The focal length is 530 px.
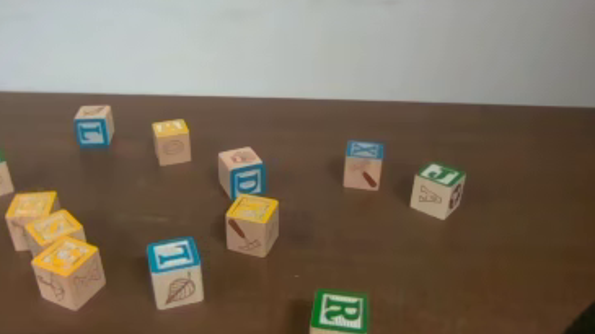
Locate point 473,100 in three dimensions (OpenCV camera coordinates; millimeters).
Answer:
(200, -77, 621)

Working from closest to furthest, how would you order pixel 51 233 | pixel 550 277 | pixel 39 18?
pixel 51 233 → pixel 550 277 → pixel 39 18

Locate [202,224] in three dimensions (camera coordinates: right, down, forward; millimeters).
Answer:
(-74, 44, 407)

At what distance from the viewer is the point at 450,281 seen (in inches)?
14.30

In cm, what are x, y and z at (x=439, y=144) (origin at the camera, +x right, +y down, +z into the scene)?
(13.8, -2.3, 53.2)

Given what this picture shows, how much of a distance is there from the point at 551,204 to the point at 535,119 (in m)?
0.17

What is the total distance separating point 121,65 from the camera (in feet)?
2.00

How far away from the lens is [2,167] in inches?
16.75

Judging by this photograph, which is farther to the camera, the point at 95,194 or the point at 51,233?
the point at 95,194

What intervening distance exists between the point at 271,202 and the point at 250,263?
0.04 metres

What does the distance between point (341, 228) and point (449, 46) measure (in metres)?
0.29

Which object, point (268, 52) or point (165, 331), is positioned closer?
point (165, 331)

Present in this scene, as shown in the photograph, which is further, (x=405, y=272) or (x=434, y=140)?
(x=434, y=140)

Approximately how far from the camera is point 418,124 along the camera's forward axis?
57.2cm

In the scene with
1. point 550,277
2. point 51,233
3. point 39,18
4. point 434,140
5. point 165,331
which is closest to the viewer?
point 165,331

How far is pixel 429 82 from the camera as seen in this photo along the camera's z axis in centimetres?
61.1

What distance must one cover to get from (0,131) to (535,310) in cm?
51.5

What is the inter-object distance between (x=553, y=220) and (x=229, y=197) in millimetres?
258

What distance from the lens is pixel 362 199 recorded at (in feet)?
1.46

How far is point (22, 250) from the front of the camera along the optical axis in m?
0.37

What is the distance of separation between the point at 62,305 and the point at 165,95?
0.34m

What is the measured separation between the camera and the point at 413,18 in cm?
57.6

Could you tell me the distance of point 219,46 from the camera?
595 mm
